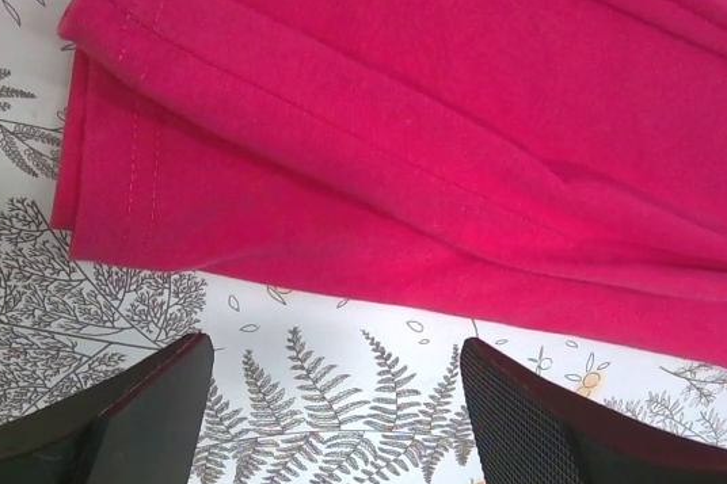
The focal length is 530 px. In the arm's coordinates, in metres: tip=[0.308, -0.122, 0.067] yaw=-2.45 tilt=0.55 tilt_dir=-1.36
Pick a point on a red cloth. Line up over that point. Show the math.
Red cloth: at (529, 140)
Spot straight below the gripper: (297, 285)
Error right in the picture ≈ 0.086 m
Error up in the picture ≈ 0.048 m
Picture right, in the arm's axes = (cos(yaw), sin(yaw)) = (cos(-2.45), sin(-2.45)) = (-0.770, -0.638)
Picture up, in the arm's axes = (-sin(yaw), cos(yaw)) = (0.638, -0.770)
Move = error right * picture right + error up * picture up = 0.086 * (-0.770, -0.638) + 0.048 * (0.638, -0.770) = (-0.036, -0.092) m
Target = tip + move = (0.308, -0.122) + (-0.036, -0.092) = (0.272, -0.214) m
Distance to move = sqrt((-0.036)^2 + (-0.092)^2) = 0.099 m
Lined up already (within 0.02 m)? 0.099 >= 0.02, so no
